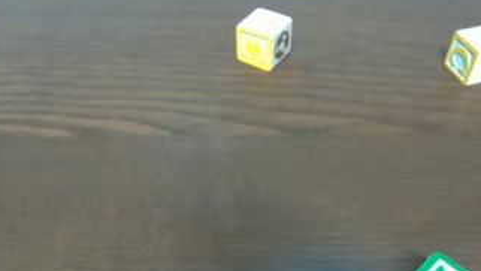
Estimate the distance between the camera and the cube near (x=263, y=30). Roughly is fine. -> Around 34 centimetres
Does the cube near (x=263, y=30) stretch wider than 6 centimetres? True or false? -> False
